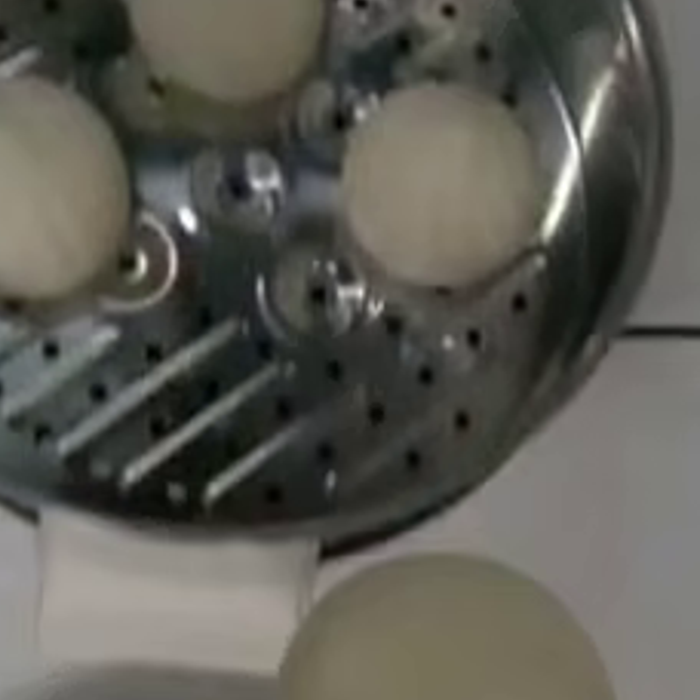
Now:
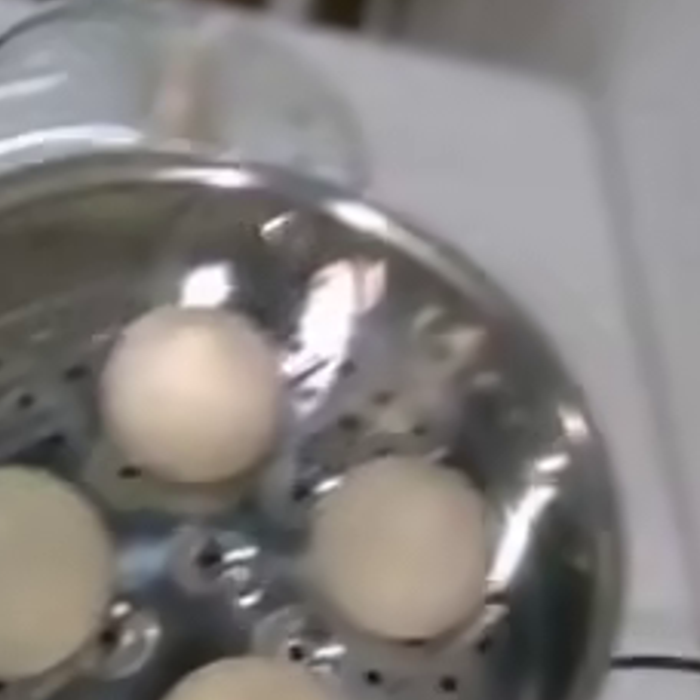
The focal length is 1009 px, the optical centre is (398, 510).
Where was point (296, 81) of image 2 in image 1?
out of view
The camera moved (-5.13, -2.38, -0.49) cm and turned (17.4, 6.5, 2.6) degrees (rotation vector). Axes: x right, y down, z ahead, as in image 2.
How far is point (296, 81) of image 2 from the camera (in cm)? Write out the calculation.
Match in image 1: out of view, so can't triangulate
Depth ≈ 73.4 cm
